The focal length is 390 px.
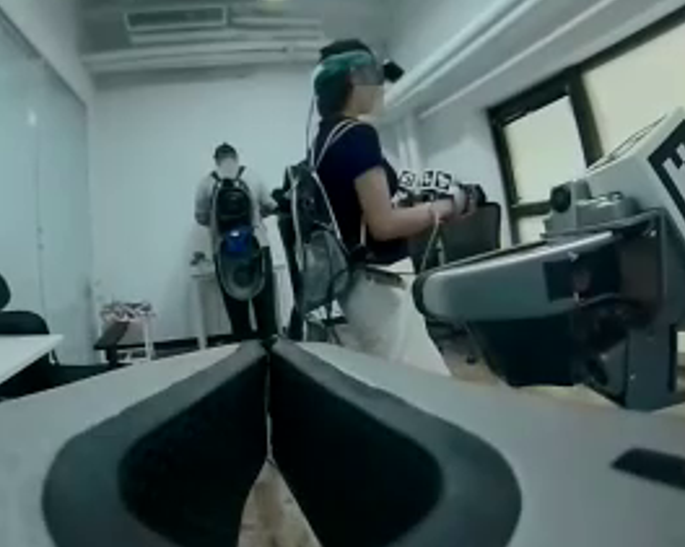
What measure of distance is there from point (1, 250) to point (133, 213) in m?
1.613

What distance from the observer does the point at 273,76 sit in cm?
343.7

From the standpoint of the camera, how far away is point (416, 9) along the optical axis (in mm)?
2984

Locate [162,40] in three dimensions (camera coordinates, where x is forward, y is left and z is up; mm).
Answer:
(2591, 1467, 1892)

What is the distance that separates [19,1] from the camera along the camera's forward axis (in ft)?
4.396

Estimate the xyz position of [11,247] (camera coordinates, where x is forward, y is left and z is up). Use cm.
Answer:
(160.8, 168.4, 2.5)

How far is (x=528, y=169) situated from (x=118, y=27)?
12.318ft

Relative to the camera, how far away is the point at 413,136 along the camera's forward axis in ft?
11.885

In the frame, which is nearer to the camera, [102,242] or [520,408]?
[520,408]

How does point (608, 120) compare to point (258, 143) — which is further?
point (258, 143)

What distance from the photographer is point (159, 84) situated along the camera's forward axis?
3.035m

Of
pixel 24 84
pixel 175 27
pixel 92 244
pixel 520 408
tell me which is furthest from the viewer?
pixel 92 244

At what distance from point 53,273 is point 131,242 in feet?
3.209

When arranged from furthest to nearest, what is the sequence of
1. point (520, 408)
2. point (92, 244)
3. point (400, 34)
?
point (400, 34) → point (92, 244) → point (520, 408)

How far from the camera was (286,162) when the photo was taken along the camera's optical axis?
3.547 m

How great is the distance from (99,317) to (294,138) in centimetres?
238.5

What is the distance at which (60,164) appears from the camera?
2.235 m

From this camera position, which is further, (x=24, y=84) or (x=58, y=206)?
(x=58, y=206)

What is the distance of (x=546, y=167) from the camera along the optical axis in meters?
2.847

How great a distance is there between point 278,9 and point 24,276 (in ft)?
10.065

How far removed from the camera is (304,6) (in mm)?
3092

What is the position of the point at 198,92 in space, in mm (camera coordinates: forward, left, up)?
(3178, 1318, 1656)

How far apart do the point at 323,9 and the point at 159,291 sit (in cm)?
307.6
